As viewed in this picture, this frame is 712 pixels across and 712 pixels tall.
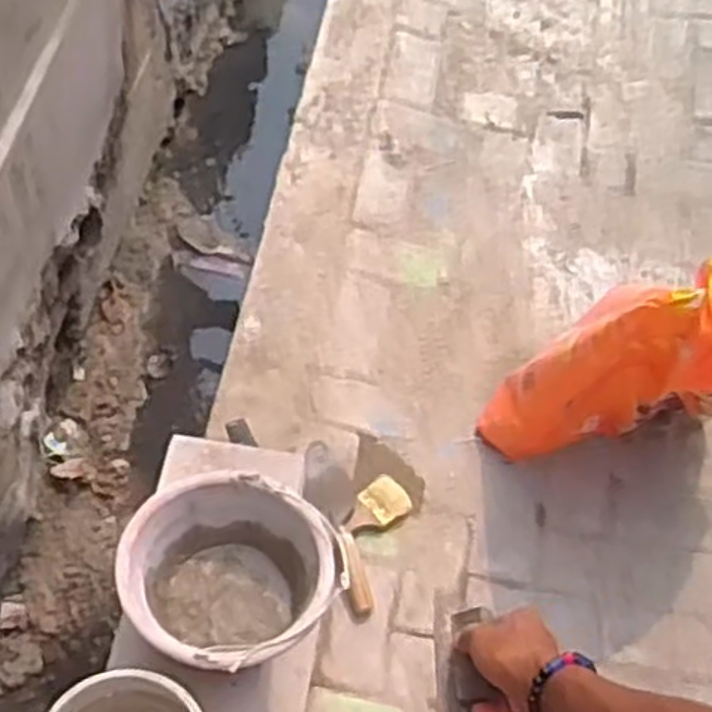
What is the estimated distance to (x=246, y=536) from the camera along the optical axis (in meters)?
1.21

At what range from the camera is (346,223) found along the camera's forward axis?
1699mm

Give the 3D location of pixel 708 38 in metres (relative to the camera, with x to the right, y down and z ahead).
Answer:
(0.685, -0.607, 1.969)

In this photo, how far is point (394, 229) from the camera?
5.591 ft

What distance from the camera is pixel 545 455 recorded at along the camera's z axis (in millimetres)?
1483

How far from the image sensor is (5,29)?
135.7 cm

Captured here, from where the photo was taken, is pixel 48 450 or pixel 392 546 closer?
pixel 392 546

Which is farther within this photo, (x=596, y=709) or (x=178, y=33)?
(x=178, y=33)

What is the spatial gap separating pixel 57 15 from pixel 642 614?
1.21m

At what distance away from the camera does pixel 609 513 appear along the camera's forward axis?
1451 mm

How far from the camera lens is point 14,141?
1.41 m

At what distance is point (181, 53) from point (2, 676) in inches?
51.06

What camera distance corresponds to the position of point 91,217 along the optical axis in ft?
5.68

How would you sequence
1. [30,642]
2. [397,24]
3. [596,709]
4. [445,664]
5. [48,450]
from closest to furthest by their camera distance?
[596,709] < [445,664] < [30,642] < [48,450] < [397,24]

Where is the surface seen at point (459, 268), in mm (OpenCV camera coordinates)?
(178, -145, 1690)

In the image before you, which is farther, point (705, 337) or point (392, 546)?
point (392, 546)

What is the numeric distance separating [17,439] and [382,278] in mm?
641

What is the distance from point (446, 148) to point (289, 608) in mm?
973

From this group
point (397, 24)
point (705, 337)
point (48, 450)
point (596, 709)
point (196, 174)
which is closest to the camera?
point (596, 709)

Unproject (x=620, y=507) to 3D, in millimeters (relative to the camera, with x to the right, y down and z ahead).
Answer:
(406, 233, 1457)

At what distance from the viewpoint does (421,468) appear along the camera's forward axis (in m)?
1.50

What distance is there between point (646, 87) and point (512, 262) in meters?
0.49

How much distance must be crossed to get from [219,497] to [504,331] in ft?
2.21
